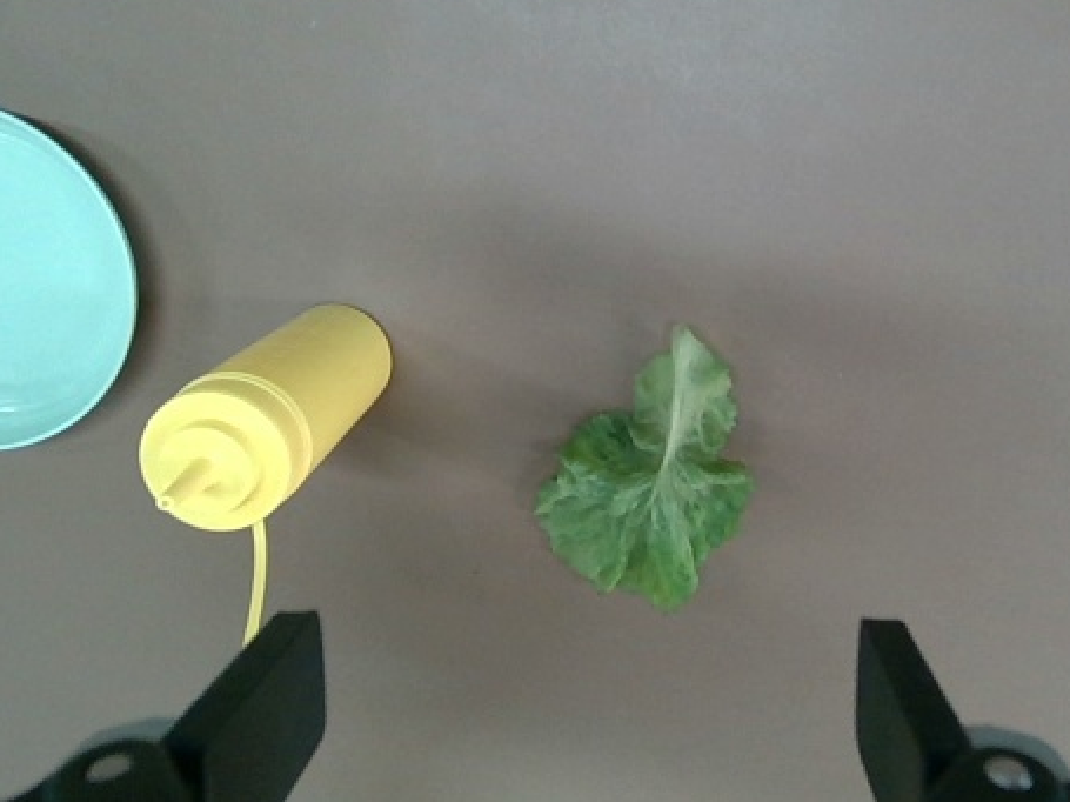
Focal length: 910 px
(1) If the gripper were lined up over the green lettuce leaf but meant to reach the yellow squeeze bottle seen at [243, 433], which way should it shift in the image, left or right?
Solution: left
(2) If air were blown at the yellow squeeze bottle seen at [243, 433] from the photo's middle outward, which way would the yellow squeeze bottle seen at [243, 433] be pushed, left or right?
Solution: left
